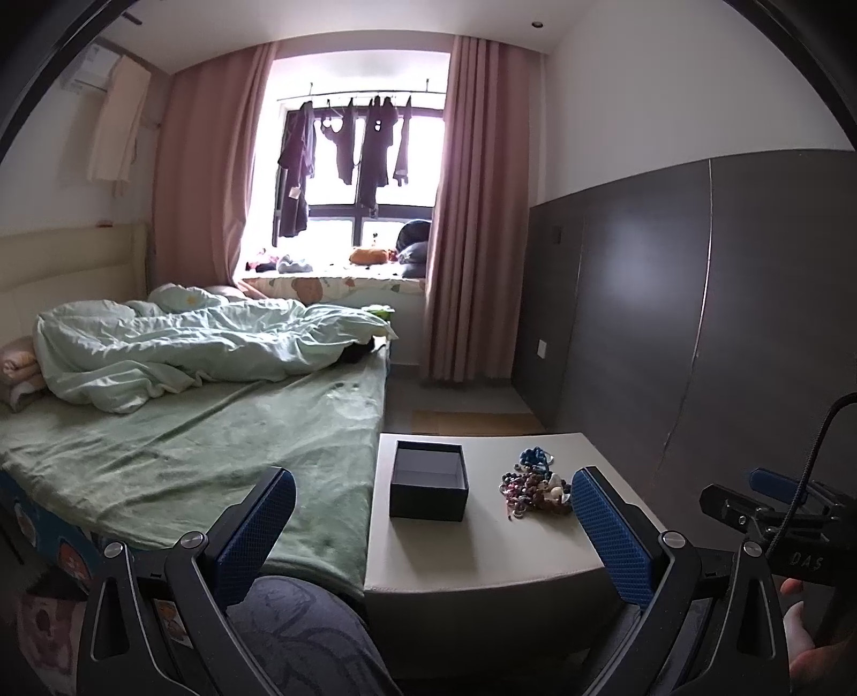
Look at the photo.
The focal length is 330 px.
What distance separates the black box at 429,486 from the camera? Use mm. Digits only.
411
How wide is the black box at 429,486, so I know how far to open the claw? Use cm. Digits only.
10.8
